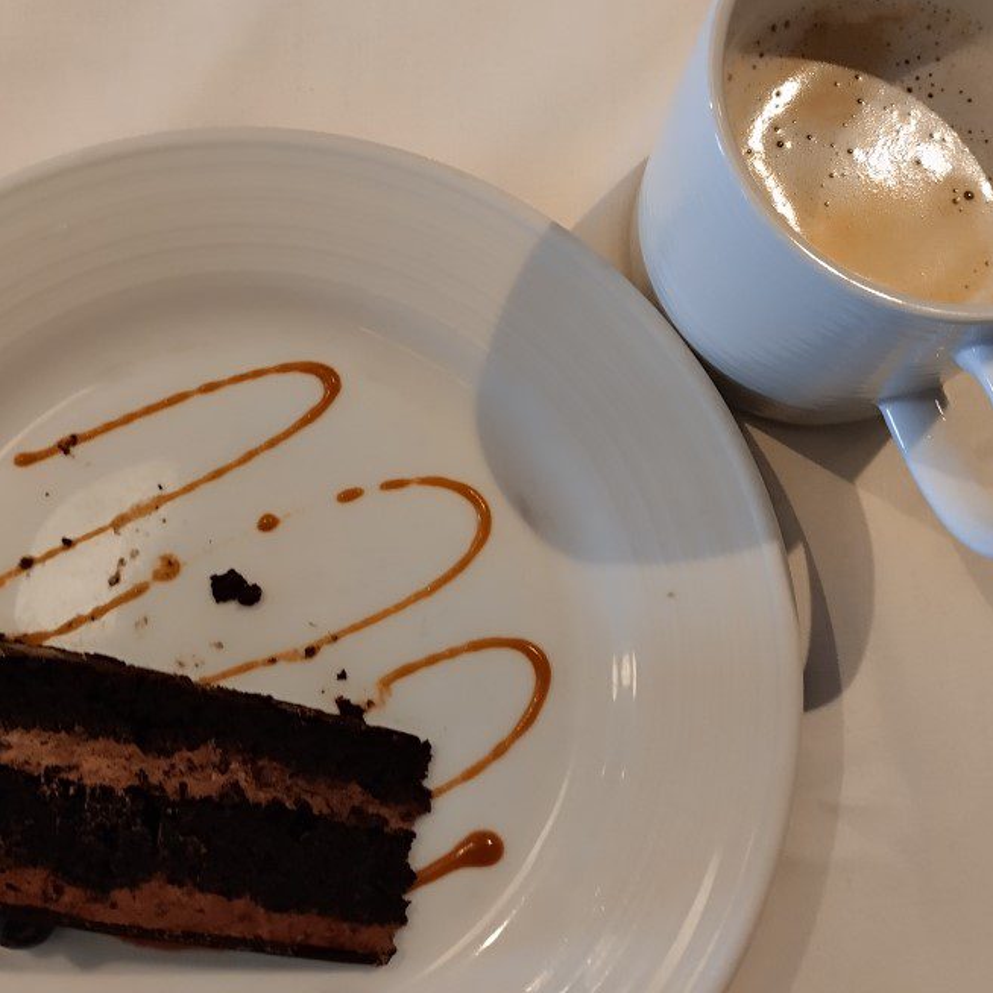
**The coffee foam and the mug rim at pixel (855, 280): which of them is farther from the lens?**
It's the coffee foam.

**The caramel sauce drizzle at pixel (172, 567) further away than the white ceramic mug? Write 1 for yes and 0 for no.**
1

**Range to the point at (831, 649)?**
The point at (831, 649) sits about 11.9 inches away.

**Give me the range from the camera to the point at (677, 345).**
Its depth is about 11.2 inches.

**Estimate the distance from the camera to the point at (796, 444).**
I'd say 12.2 inches.

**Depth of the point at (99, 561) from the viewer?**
Around 11.7 inches.

